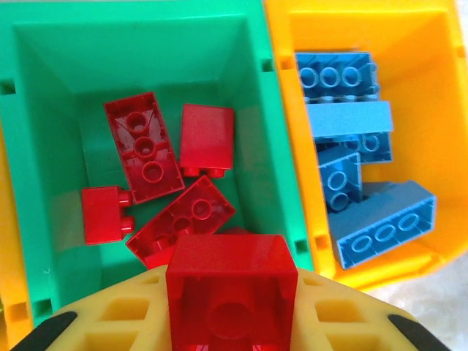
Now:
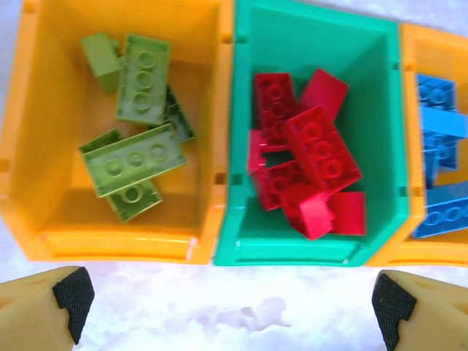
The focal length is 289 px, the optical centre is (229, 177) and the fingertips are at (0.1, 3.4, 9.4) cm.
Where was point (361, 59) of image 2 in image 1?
[233, 54]
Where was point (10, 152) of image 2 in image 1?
out of view
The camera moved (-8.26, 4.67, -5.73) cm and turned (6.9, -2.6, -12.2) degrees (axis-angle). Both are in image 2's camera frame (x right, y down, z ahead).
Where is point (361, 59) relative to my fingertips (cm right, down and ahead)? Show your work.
Match in image 1: (233, 54)
Lens distortion: small
Corrected for the turn = (233, 54) rotated by (-6.9, 2.6, 12.2) degrees = (267, 97)
Disparity in x = 267 - 361 = -94 px
Pixels from centre = 267 - 229 = 38 px
Depth = (focal length * move right - pixels from centre * move ahead) / disparity = (289 * (-8.26) - 38 * (-5.73)) / (-94) = (-2387.14 - (-217.74)) / (-94) = -2169.4 / (-94) = 23.1 cm
Right of the camera ≈ 10.7 cm
Down from the camera ≈ -9.6 cm
Offset = (right, down, depth) - fingertips = (10.7, -9.6, 23.1) - (0.1, 3.4, 9.4) = (10.6, -13.0, 13.7) cm
Between the fingers? no
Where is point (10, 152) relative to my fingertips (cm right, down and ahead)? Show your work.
Match in image 1: out of view, so can't triangulate
Estimated depth ≈ 14.8 cm
Right of the camera ≈ -11.4 cm
Down from the camera ≈ -1.3 cm
Offset = (right, down, depth) - fingertips = (-11.4, -1.3, 14.8) - (0.1, 3.4, 9.4) = (-11.5, -4.7, 5.4) cm
Between the fingers? no
